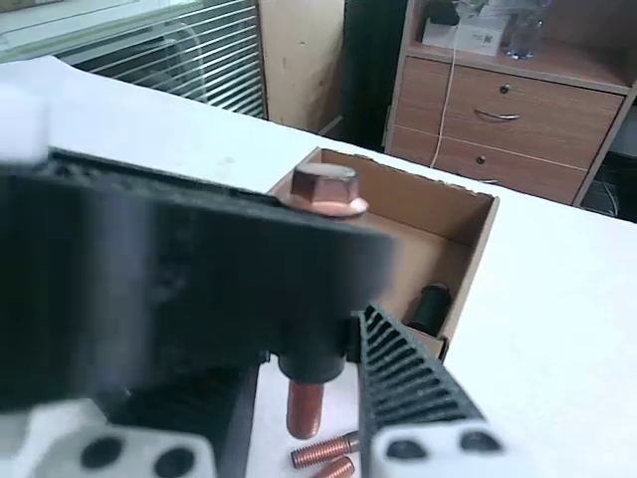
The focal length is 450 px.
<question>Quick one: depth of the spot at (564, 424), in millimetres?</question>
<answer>257 millimetres</answer>
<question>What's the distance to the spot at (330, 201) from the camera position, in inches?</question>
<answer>4.3 inches</answer>
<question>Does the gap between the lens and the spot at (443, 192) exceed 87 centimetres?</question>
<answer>No</answer>
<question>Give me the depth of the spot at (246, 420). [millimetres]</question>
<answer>97 millimetres</answer>
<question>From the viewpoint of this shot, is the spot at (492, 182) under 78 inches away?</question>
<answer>Yes</answer>
